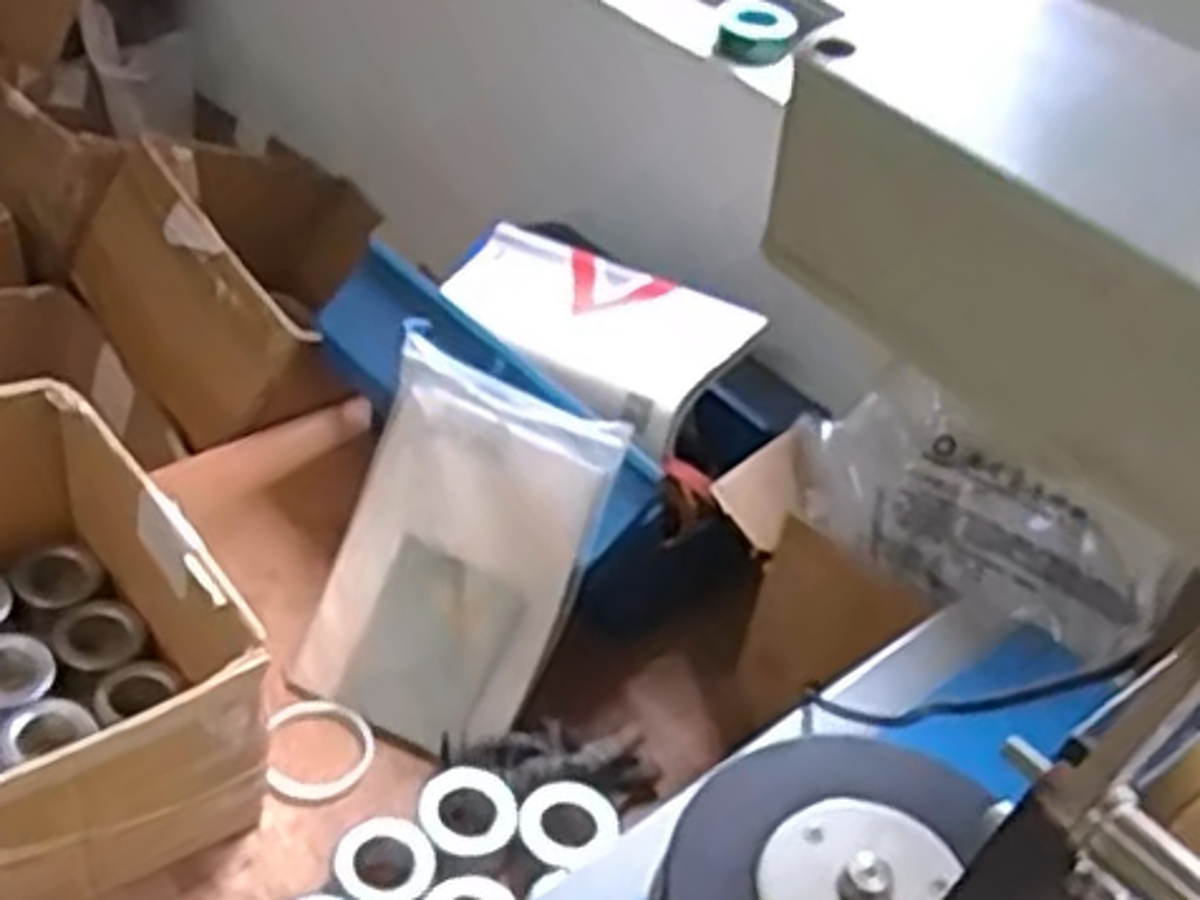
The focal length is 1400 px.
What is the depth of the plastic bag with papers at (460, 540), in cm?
103.9
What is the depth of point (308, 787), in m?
1.024
